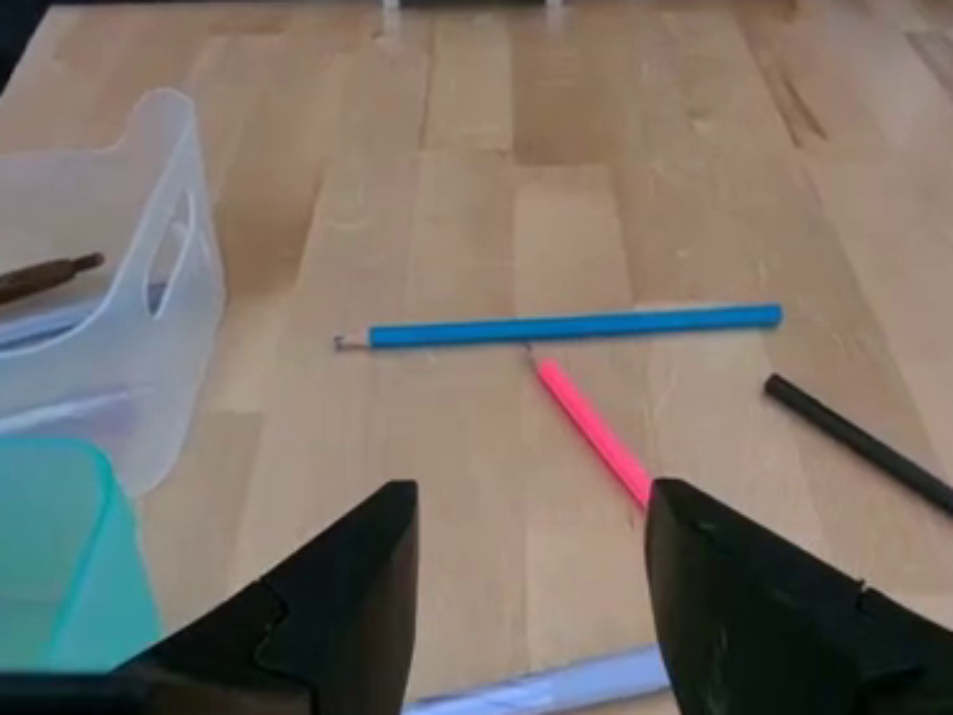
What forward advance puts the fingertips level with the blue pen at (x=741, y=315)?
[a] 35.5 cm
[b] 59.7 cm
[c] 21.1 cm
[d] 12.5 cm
c
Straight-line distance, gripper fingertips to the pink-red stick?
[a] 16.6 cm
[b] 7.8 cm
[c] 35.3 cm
a
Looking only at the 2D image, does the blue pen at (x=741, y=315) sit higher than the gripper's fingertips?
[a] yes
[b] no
a
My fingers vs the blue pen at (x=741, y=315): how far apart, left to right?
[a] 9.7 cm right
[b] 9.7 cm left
a
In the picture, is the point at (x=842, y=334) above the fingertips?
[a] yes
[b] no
a
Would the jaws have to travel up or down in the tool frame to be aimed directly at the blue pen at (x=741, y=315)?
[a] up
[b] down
b
